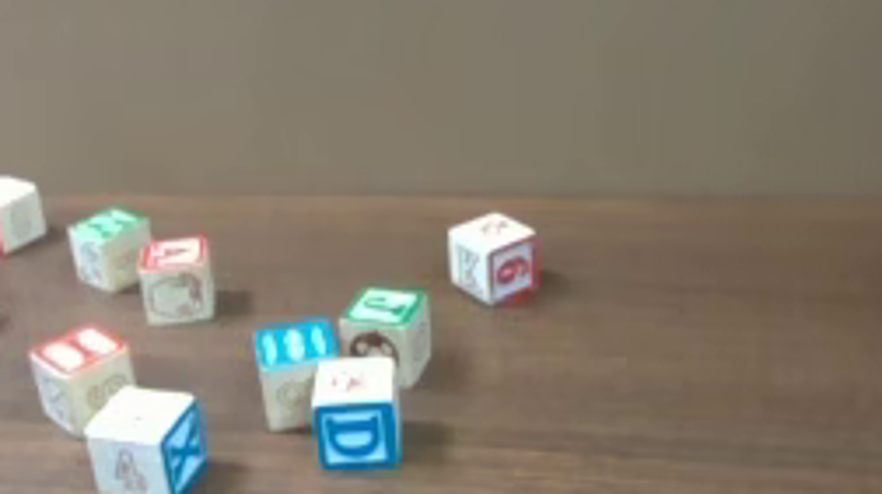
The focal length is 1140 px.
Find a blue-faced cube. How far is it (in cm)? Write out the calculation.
Pixel: (145, 436)
Edge pixels: (89, 444), (204, 444)
Size in the image = 204 - 89 = 115 px
True size ≈ 4.0 cm
Depth = focal length * true size / size in the image = 1140 * 4.0 / 115 = 39.7 cm
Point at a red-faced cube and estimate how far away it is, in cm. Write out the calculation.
Pixel: (495, 243)
Edge pixels: (493, 215), (493, 303)
Size in the image = 303 - 215 = 88 px
True size ≈ 4.0 cm
Depth = focal length * true size / size in the image = 1140 * 4.0 / 88 = 51.8 cm
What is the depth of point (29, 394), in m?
0.478
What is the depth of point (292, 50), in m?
0.626
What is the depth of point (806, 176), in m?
0.613
